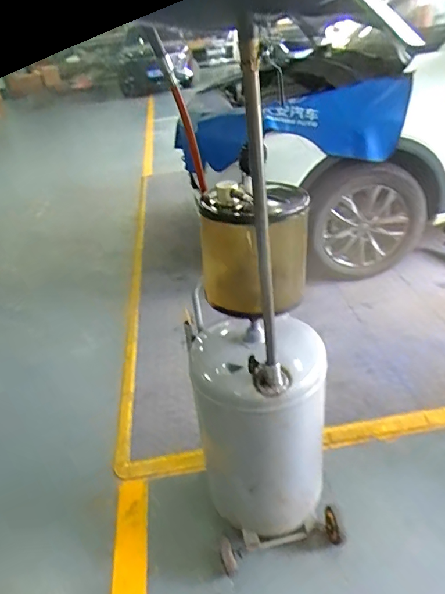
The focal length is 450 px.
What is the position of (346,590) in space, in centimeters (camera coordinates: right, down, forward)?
(37.3, 88.2, 135.3)

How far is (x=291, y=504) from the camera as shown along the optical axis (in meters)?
1.367

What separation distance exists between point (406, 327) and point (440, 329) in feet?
0.550

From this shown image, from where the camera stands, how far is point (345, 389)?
2078mm

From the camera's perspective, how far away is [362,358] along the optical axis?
216.4 cm

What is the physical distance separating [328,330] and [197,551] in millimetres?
1226

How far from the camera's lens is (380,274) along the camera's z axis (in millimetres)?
2708

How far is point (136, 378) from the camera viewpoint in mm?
2210

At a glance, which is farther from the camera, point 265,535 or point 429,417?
point 429,417

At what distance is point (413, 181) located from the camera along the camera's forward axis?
2.490 meters

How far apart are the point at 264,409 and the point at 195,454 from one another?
0.779m

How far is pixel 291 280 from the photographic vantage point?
3.739 feet

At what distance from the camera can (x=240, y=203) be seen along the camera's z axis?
0.965 meters

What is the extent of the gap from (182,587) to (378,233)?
2118mm

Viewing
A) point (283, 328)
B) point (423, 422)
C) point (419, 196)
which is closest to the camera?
point (283, 328)

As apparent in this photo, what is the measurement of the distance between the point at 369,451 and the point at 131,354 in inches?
52.17

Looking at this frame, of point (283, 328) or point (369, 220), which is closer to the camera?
point (283, 328)

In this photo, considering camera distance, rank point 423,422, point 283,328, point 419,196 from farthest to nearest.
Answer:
point 419,196
point 423,422
point 283,328

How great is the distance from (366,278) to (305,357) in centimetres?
151.4

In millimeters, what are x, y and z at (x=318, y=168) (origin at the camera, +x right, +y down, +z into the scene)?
(497, -666, 2336)

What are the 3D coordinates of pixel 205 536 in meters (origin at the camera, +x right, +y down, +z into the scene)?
(-0.057, 0.790, 1.482)

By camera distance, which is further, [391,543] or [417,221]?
[417,221]

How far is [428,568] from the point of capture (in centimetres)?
137.3
